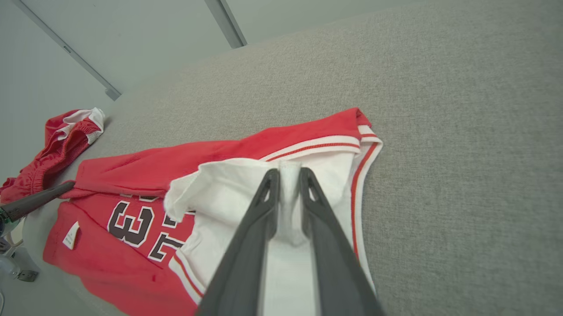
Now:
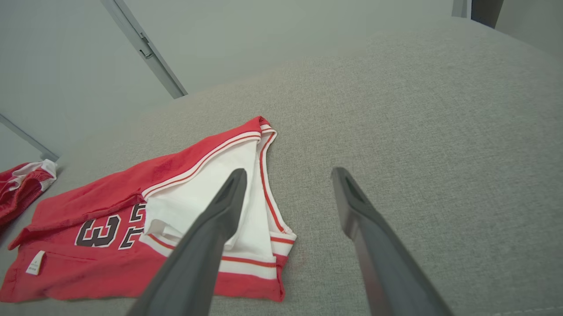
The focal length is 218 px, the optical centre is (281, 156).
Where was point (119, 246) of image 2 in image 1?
[149, 254]
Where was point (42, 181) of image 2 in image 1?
[88, 134]
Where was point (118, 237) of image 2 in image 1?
[149, 239]
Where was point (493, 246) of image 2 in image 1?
out of view
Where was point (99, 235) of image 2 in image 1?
[130, 228]
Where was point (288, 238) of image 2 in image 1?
out of view
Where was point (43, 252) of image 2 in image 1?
[78, 225]
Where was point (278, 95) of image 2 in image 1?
[383, 69]
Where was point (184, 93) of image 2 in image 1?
[242, 38]
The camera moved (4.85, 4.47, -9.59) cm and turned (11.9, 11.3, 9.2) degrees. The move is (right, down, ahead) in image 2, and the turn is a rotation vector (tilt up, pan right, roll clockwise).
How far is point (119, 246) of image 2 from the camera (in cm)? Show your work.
Same point in image 1: (149, 254)
Lens distortion: small
With the camera's turn undone = (149, 254) rotated by (-11.9, -11.3, -9.2) degrees = (82, 371)
Shift in y = 371 - 246 = 125 px
Pixels from centre = 371 - 156 = 215 px
Depth = (focal length * move down - pixels from centre * move ahead) / shift = (218 * 4.47 - 215 * (-9.59)) / 125 = (974.46 - (-2061.85)) / 125 = 3036.31 / 125 = 24.3 cm
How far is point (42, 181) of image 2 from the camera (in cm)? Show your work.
Same point in image 1: (88, 134)
Lens distortion: too large to triangulate
Estimated depth ≈ 39.8 cm
